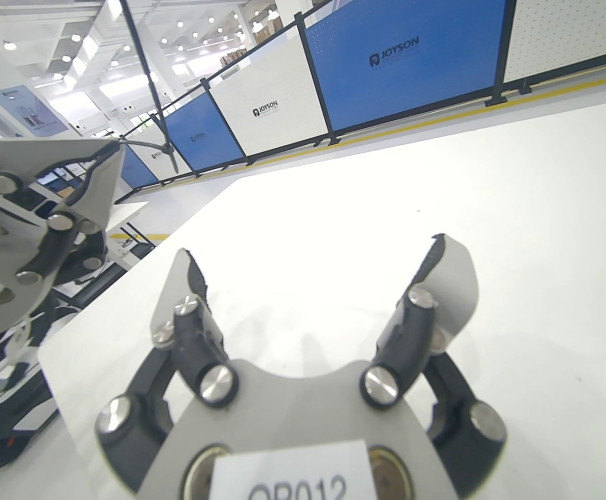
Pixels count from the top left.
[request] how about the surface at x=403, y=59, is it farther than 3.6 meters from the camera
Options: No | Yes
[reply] No
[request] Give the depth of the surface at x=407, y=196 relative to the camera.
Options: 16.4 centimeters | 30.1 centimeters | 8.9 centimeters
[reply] 30.1 centimeters
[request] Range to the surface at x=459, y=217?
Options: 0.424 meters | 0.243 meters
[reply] 0.243 meters
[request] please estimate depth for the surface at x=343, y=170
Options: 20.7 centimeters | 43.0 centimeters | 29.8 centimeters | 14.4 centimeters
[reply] 43.0 centimeters
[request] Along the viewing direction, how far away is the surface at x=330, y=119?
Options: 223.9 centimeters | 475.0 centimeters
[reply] 223.9 centimeters
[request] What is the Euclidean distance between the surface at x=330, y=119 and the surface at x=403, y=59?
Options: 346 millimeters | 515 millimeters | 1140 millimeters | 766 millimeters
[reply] 766 millimeters
